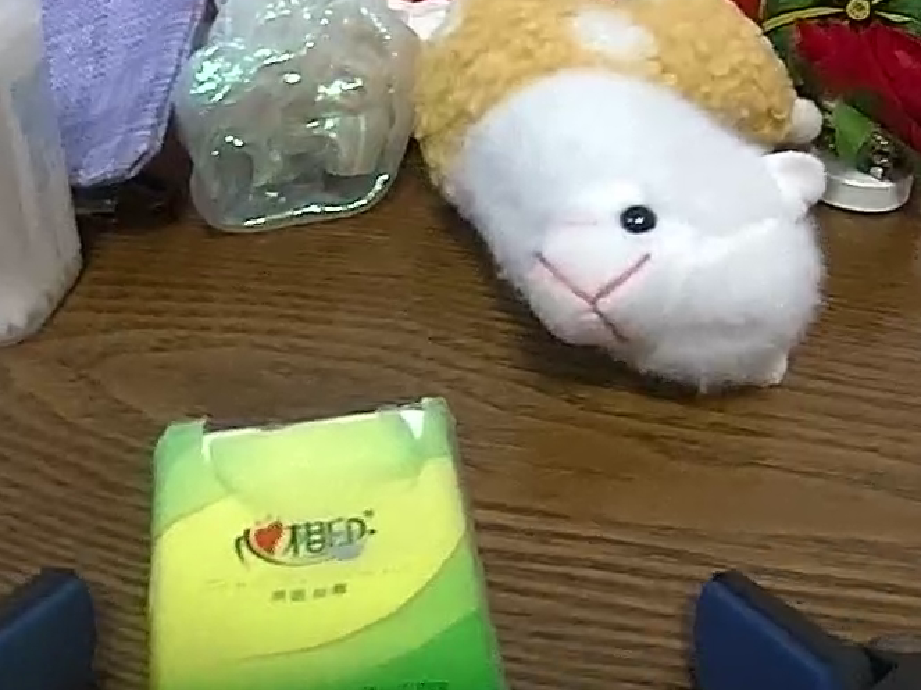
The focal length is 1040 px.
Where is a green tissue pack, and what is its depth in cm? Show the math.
Position in the image: (329, 589)
Edges: (148, 621), (485, 590)
Size in the image = √((485 − 148)² + (621 − 590)²) = 338 px
True size ≈ 4.8 cm
Distance = focal length × true size ÷ size in the image = 1040 × 4.8 ÷ 338 = 14.8 cm
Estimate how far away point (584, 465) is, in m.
0.193
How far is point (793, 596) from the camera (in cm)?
16.7
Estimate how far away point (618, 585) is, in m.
0.170
